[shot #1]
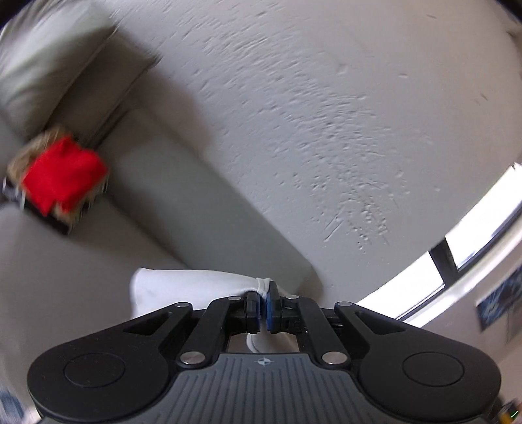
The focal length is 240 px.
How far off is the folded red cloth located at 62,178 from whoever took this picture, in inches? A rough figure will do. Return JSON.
{"value_in": 17}
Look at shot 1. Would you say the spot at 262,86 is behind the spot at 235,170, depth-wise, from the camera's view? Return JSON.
{"value": false}
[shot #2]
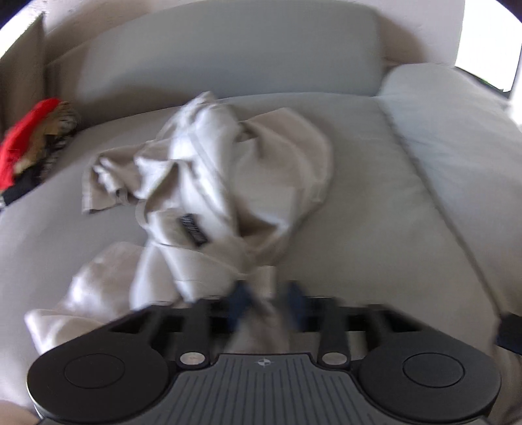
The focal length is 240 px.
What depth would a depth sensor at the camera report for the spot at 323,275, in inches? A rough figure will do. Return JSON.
{"value_in": 7}
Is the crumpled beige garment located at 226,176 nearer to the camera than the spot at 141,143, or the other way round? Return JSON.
{"value": "crumpled beige garment located at 226,176"}
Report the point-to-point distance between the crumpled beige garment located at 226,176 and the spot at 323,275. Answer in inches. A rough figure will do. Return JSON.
{"value_in": 4}
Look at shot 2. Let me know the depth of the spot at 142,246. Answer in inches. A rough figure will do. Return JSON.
{"value_in": 8}
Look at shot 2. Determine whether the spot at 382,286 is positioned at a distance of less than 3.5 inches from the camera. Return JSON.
{"value": false}
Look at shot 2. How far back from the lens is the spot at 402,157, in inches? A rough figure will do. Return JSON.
{"value_in": 11}
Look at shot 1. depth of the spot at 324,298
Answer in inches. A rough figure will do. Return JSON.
{"value_in": 40}
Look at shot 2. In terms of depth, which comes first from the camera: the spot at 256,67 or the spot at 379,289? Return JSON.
{"value": "spot at 379,289"}
